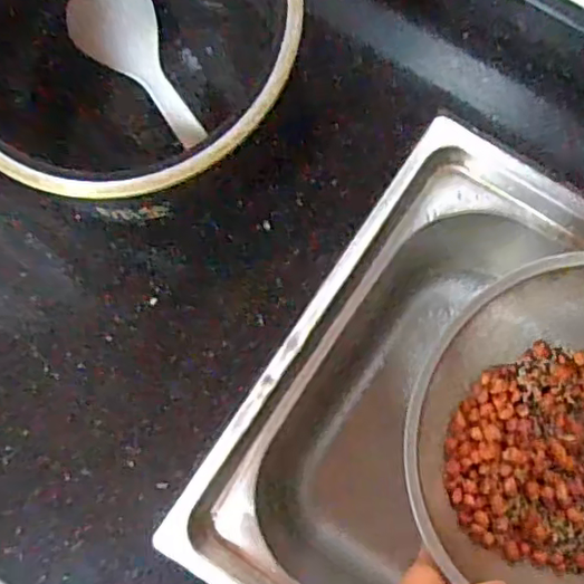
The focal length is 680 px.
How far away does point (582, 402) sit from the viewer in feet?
1.48

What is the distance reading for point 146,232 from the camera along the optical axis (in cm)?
54.2

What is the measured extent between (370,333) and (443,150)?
202 mm

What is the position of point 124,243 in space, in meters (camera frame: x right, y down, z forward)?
(-0.129, -0.036, 0.540)

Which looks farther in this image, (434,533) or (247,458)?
(247,458)

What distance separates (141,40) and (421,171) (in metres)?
0.23

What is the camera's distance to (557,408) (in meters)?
0.45

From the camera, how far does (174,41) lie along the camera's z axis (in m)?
0.55

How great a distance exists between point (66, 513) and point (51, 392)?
0.304 feet

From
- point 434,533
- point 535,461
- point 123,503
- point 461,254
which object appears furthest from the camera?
point 461,254

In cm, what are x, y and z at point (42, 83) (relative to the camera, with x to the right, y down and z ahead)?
(-17.5, -14.6, 50.8)

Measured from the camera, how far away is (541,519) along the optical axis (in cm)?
42.6

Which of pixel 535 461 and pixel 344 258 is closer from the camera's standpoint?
pixel 535 461

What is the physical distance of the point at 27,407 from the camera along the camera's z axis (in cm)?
53.0

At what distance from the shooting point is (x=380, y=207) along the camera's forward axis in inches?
21.22

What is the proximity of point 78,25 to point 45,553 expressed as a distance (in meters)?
0.39

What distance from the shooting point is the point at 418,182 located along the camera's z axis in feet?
1.77

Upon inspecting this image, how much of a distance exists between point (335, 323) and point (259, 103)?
0.602 feet

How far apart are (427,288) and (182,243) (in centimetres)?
25.3

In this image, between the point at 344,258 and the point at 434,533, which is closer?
the point at 434,533

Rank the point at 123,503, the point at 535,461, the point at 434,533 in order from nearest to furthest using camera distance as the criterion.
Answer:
the point at 434,533, the point at 535,461, the point at 123,503

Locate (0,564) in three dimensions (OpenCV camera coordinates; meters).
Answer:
(-0.215, 0.203, 0.500)

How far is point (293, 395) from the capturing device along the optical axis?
526 millimetres
